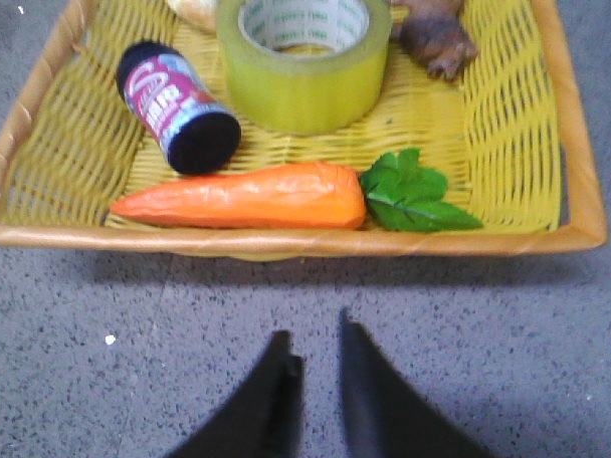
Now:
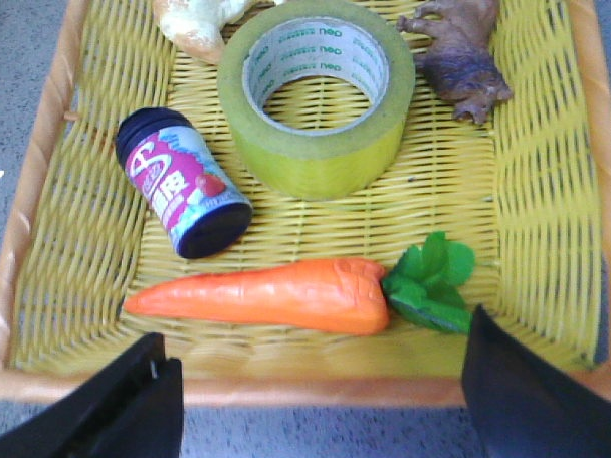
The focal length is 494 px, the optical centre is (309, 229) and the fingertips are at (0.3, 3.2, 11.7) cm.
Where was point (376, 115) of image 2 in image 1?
[357, 48]
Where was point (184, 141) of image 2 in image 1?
[181, 66]
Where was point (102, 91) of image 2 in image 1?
[108, 39]
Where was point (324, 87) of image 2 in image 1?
[311, 52]
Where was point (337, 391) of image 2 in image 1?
[314, 236]
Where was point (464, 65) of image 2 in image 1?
[436, 25]
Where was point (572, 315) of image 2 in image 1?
[535, 201]
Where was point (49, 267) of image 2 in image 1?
[43, 158]
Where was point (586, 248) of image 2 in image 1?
[546, 145]
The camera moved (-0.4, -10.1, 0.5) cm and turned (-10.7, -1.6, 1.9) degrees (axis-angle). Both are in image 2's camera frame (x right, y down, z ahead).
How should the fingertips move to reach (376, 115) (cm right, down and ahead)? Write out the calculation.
Match in image 1: (357, 48)
Lens distortion: small
Corrected for the turn = (357, 48) rotated by (10.7, 1.6, -1.9) degrees = (368, -68)
Shift in y = -68 - 115 = -183 px
Pixels from centre = -68 - 229 = -297 px
Depth = (focal length * move down - pixels from centre * move ahead) / shift = (494 * (-10.1) - (-297) * 0.5) / (-183) = (-4989.4 - (-148.5)) / (-183) = -4840.9 / (-183) = 26.5 cm
Right of the camera = (x - centre x) * depth / focal length = (376 - 309) * 26.5 / 494 = 3.6 cm
Down from the camera = (y - centre y) * depth / focal length = (115 - 229) * 26.5 / 494 = -6.1 cm
Offset = (right, down, depth) - fingertips = (3.6, -6.1, 26.5) - (0.3, 3.2, 11.7) = (3.3, -9.3, 14.8) cm
Would the fingertips close on that exact spot? no
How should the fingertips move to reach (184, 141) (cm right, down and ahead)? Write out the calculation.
Match in image 1: (181, 66)
Lens distortion: small
Corrected for the turn = (181, 66) rotated by (10.7, 1.6, -1.9) degrees = (178, -38)
Shift in y = -38 - 141 = -179 px
Pixels from centre = -38 - 229 = -267 px
Depth = (focal length * move down - pixels from centre * move ahead) / shift = (494 * (-10.1) - (-267) * 0.5) / (-179) = (-4989.4 - (-133.5)) / (-179) = -4855.9 / (-179) = 27.1 cm
Right of the camera = (x - centre x) * depth / focal length = (184 - 309) * 27.1 / 494 = -6.9 cm
Down from the camera = (y - centre y) * depth / focal length = (141 - 229) * 27.1 / 494 = -4.8 cm
Offset = (right, down, depth) - fingertips = (-6.9, -4.8, 27.1) - (0.3, 3.2, 11.7) = (-7.2, -8.0, 15.4) cm
Would the fingertips close on that exact spot? no
